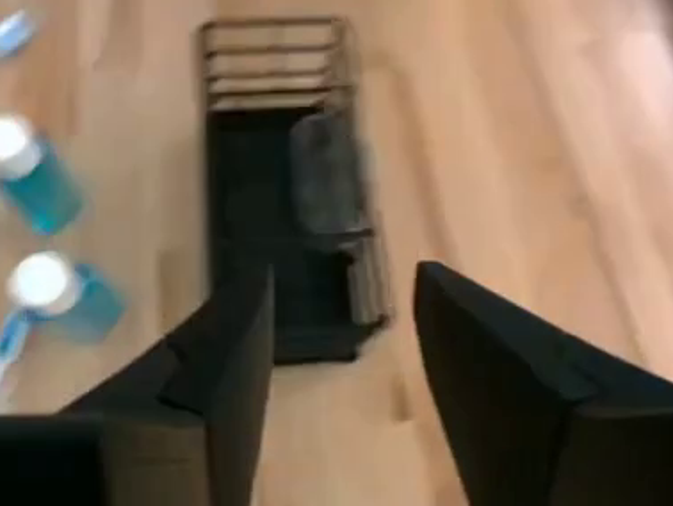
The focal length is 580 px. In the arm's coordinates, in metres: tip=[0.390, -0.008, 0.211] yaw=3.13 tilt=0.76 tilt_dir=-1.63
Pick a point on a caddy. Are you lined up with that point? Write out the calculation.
Caddy: at (282, 175)
Going straight down, the gripper lands at: (302, 389)
Gap right in the picture ≈ -0.011 m
Gap up in the picture ≈ 0.123 m
Picture right, in the arm's axes = (cos(yaw), sin(yaw)) = (cos(3.13), sin(3.13)) = (-1.000, 0.012)
Picture up, in the arm's axes = (-sin(yaw), cos(yaw)) = (-0.012, -1.000)
Move = gap right × picture right + gap up × picture up = -0.011 × (-1.000, 0.012) + 0.123 × (-0.012, -1.000) = (0.010, -0.123) m
New position = tip + move = (0.390, -0.008) + (0.010, -0.123) = (0.400, -0.131) m
Distance to move = √(0.010² + (-0.123)²) = 0.123 m
Lined up (within 0.02 m)? 0.123 ≥ 0.02, so no
